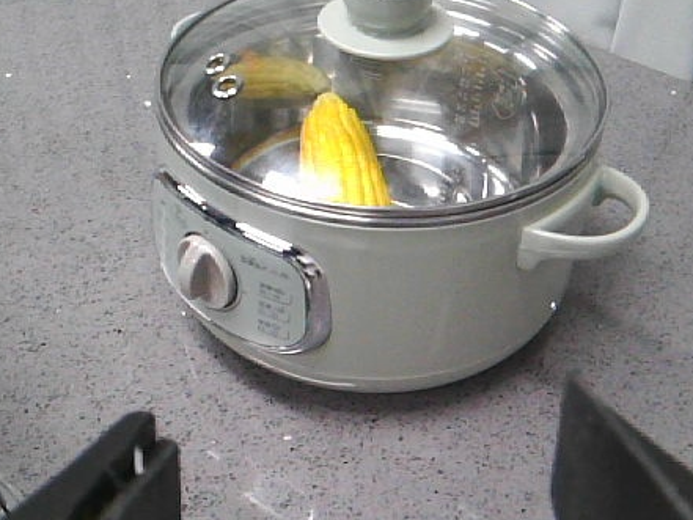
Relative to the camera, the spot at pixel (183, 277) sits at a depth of 15 inches.
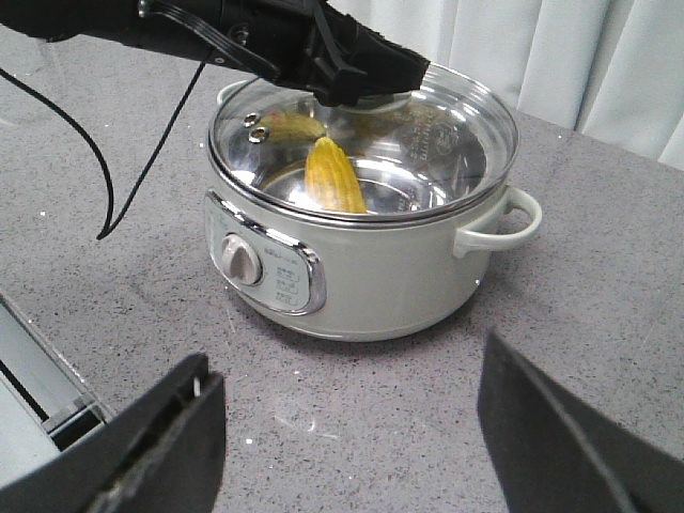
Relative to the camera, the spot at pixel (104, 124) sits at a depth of 27 inches.
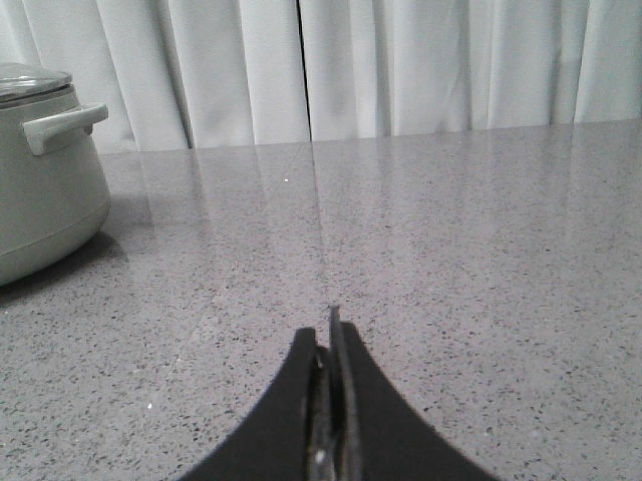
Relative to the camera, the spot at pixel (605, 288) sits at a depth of 12 inches.
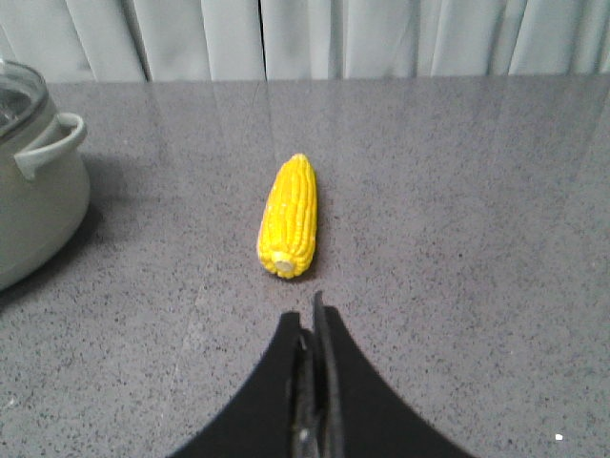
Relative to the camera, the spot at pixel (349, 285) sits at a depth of 16 inches.
